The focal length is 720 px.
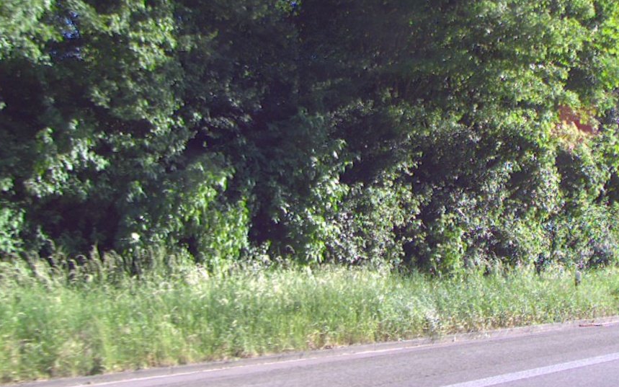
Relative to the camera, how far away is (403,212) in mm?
18815

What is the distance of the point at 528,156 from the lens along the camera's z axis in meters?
23.2

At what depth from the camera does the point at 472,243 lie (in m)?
19.4

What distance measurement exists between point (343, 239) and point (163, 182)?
5.47 meters

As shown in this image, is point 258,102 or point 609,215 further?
point 609,215

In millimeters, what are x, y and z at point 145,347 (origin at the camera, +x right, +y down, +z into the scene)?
(-2100, 1892, 8906)

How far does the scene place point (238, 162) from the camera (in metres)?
14.3

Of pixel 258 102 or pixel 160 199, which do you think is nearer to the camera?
pixel 160 199

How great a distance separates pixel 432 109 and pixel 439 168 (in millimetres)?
3454

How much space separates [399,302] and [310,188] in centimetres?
362

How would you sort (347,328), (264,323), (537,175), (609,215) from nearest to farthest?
(264,323), (347,328), (537,175), (609,215)

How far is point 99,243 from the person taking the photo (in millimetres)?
13464

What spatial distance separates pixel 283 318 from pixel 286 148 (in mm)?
5285

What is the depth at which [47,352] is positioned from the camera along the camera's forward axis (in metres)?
8.10

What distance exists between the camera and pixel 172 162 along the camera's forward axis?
14172 mm

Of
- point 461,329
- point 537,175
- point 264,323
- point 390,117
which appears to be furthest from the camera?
point 537,175

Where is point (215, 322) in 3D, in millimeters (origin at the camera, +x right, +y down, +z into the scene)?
(-1322, 1751, 9913)

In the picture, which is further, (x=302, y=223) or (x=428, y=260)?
(x=428, y=260)

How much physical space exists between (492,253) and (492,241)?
0.68 meters

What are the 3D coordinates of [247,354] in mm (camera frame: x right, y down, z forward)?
(-876, 2192, 9942)

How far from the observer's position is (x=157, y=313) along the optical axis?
30.9ft

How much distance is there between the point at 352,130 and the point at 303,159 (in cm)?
245

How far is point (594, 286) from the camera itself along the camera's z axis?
19.1 metres
